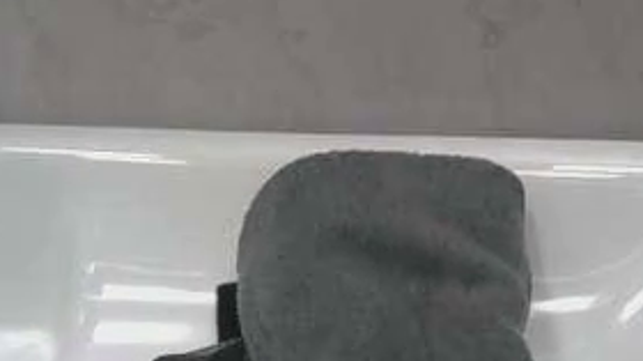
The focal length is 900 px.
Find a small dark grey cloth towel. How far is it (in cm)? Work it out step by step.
Pixel: (382, 260)
Edges: (239, 293), (529, 293)
Size in the image = 529 - 239 = 290 px
True size ≈ 7.7 cm
Distance from the camera = focal length * true size / size in the image = 900 * 7.7 / 290 = 23.9 cm
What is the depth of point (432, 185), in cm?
25.1
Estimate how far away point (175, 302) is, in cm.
28.3
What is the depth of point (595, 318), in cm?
27.1
